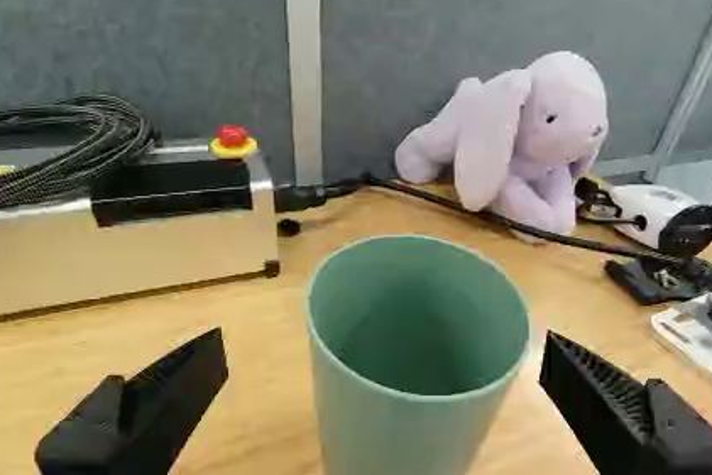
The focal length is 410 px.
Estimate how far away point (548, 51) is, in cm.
66.3
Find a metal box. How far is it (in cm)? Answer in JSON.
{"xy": [0, 262], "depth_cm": 30.2}
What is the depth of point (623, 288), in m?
0.437
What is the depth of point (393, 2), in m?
0.514
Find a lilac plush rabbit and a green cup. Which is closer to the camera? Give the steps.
Lilac plush rabbit: at (533, 137), depth ≈ 44.5 cm
Green cup: at (405, 469), depth ≈ 14.3 cm
Depths: 14.3 < 44.5
Closer: green cup
